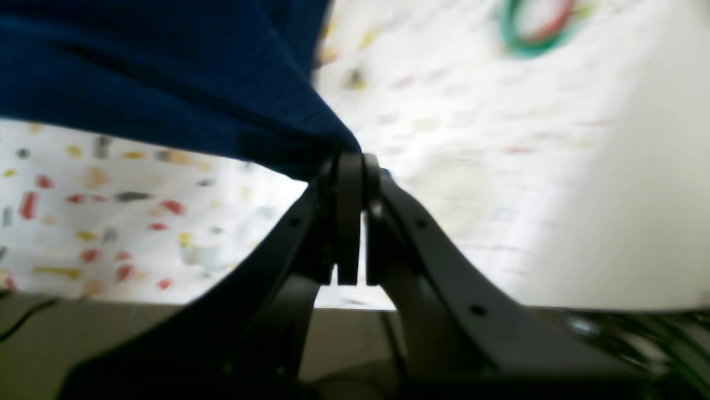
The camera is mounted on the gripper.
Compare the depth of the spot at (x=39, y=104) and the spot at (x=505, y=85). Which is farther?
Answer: spot at (x=505, y=85)
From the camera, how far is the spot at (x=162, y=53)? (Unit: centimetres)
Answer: 16.0
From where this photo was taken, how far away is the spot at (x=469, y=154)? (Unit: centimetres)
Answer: 24.1
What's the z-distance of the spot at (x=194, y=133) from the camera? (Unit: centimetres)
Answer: 18.2
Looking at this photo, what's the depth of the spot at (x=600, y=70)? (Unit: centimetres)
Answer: 23.5
